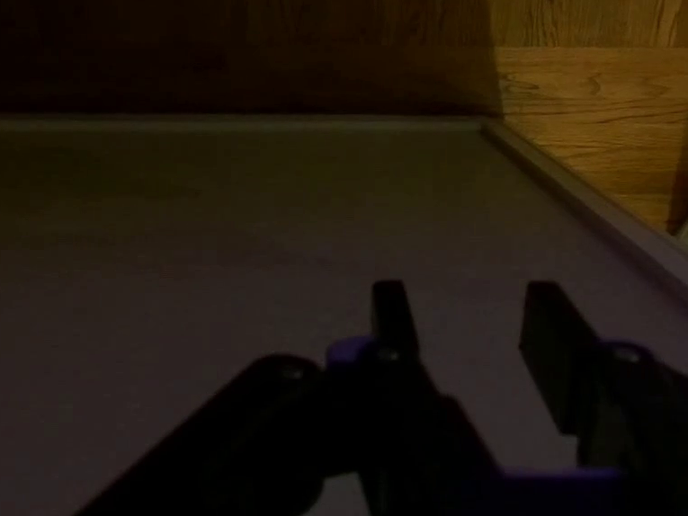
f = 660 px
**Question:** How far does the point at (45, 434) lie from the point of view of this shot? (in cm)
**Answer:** ~36.0 cm.

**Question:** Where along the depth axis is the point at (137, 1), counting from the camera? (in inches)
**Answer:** ~55.8 in.

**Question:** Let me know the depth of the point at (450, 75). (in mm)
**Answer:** ~1468 mm.

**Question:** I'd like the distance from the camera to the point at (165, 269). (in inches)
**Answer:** ~23.6 in.

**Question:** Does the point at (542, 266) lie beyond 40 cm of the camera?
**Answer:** Yes.

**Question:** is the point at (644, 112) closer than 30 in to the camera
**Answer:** No.

